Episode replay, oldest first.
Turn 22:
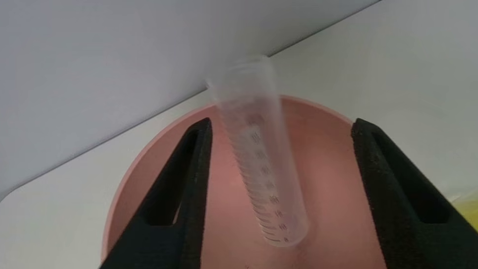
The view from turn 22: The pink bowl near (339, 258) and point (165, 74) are 173 millimeters apart.
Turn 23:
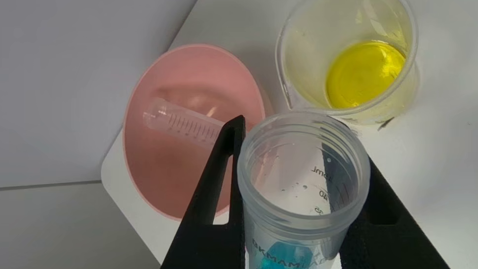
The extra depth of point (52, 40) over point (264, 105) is 52 millimeters.
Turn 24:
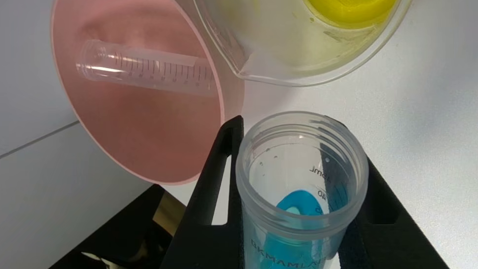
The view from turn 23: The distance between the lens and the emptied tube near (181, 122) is 302 millimeters.
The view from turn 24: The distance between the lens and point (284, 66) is 231 millimeters.
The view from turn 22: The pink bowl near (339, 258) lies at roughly 185 millimeters from the camera.
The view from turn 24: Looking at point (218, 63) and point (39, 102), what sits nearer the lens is point (218, 63).
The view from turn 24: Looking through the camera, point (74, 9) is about 221 millimeters away.
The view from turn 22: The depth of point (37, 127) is 219 millimeters.
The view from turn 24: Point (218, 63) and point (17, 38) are 214 millimeters apart.
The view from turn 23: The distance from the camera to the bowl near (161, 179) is 310 millimeters.
